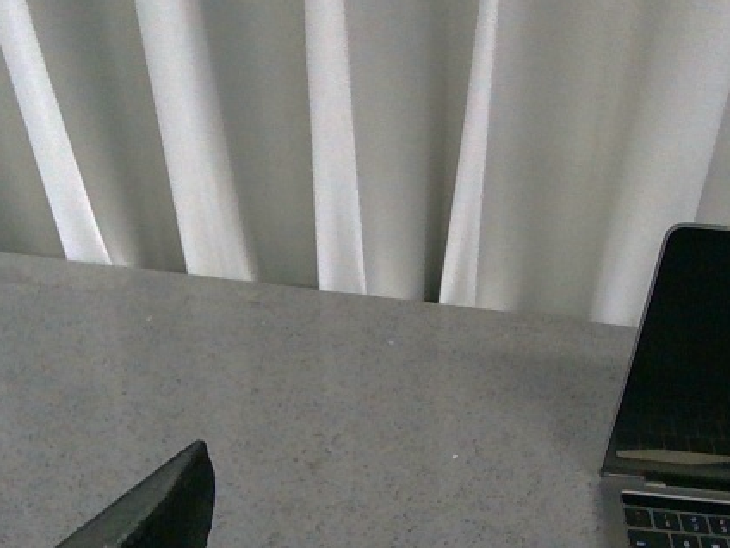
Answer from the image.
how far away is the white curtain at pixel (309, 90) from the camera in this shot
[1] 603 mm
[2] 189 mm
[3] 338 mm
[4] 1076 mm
[1]
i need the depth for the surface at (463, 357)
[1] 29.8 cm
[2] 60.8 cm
[2]
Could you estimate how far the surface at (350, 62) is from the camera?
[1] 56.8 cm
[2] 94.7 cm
[1]
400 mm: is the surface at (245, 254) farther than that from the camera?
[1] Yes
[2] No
[1]
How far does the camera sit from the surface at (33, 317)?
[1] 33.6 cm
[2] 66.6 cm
[2]
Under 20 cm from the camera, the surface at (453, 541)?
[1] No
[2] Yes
[1]
